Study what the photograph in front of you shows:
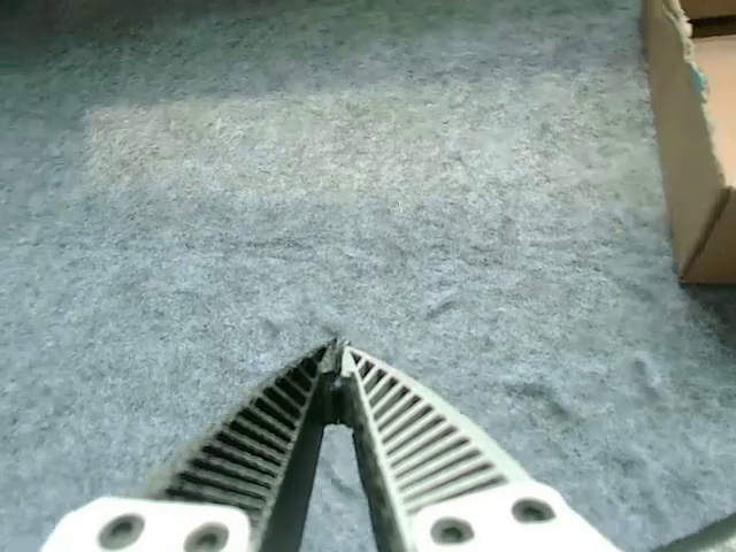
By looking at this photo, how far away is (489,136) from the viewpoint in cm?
23.6

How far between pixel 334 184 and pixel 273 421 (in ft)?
0.527

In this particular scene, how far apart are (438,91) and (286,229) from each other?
0.338 feet

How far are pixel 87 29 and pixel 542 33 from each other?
1.048 ft

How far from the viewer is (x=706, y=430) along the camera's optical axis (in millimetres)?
158

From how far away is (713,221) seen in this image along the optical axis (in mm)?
150

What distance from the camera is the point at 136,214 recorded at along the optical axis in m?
0.268

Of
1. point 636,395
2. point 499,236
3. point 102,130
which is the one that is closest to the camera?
point 636,395

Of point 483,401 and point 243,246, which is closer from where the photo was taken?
point 483,401

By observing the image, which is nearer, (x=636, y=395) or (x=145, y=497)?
(x=145, y=497)

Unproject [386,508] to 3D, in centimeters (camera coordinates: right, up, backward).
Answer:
(0.3, -3.8, -8.6)

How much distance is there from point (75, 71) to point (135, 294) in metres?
0.206

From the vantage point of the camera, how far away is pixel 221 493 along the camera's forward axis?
0.084 m

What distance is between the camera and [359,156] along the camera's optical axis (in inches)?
9.83

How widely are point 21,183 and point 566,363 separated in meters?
0.311

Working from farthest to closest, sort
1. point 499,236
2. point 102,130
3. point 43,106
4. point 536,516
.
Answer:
point 43,106
point 102,130
point 499,236
point 536,516

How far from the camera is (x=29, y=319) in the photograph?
0.819 ft

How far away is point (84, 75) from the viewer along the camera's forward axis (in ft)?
1.142

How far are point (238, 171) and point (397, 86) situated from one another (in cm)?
9.2

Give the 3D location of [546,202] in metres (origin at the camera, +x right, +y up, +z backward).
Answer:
(0.073, 0.030, -0.211)

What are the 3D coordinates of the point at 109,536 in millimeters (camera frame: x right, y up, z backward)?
(-36, -36, -72)

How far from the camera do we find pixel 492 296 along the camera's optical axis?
0.645 feet

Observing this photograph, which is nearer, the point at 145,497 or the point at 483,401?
the point at 145,497
